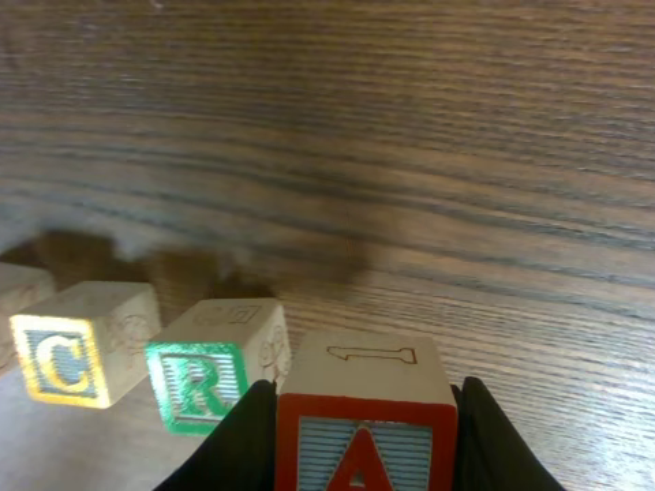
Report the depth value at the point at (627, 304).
Close to 0.117 metres.
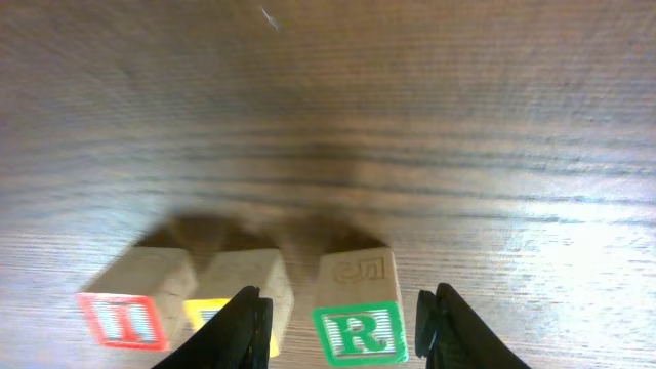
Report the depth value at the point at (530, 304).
Close to 0.139 metres.
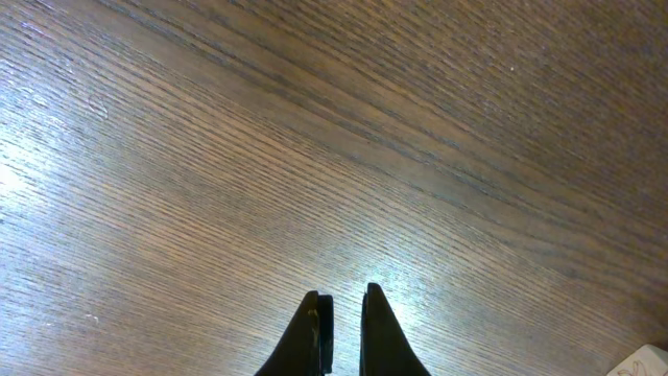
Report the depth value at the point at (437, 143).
Close to 0.130 metres.
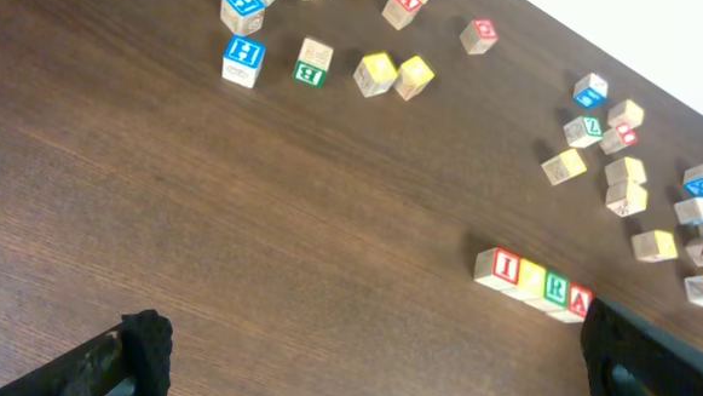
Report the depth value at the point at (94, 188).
Close to 0.302 metres.
